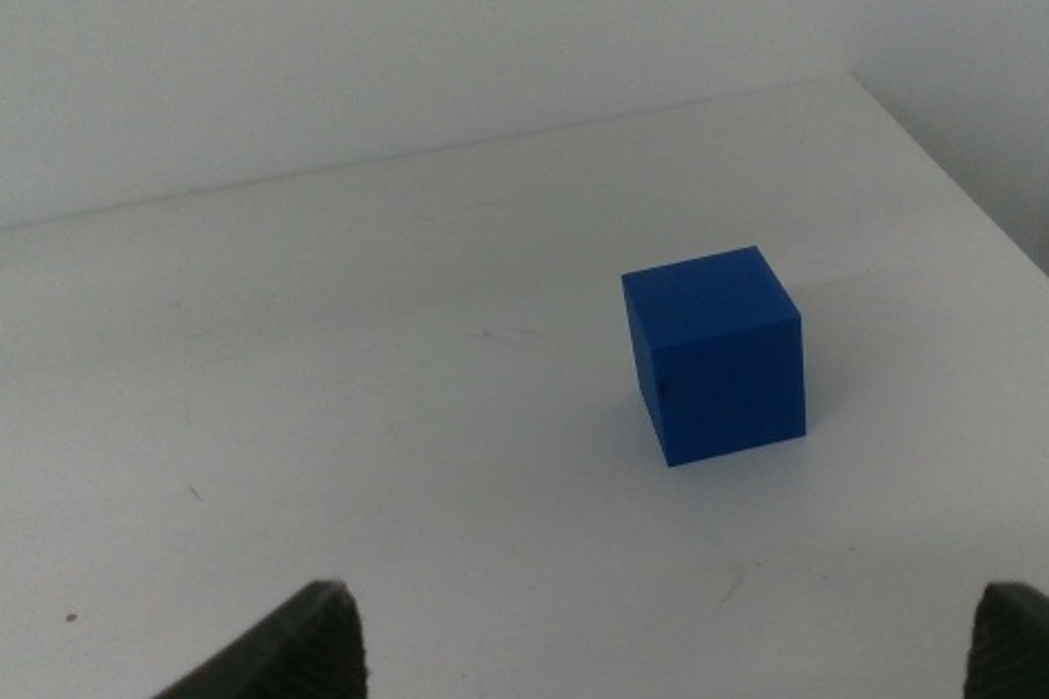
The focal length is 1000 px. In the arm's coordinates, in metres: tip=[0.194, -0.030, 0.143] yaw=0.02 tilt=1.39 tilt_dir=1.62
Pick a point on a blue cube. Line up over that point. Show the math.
Blue cube: pixel (715, 355)
Where the gripper would land: below the image
Error right in the image ≈ 0.015 m
Error up in the image ≈ 0.198 m
Image right, in the arm's axes = (cos(yaw), sin(yaw)) = (cos(0.02), sin(0.02)) = (1.000, 0.020)
Image up, in the arm's axes = (-sin(yaw), cos(yaw)) = (-0.020, 1.000)
Move = error right · image right + error up · image up = 0.015 · (1.000, 0.020) + 0.198 · (-0.020, 1.000) = (0.011, 0.198) m
Goal = tip + move = (0.194, -0.030) + (0.011, 0.198) = (0.205, 0.168) m
Length of the move = √(0.011² + 0.198²) = 0.198 m
Lined up to begin with (within 0.02 m)? 0.198 ≥ 0.02, so no
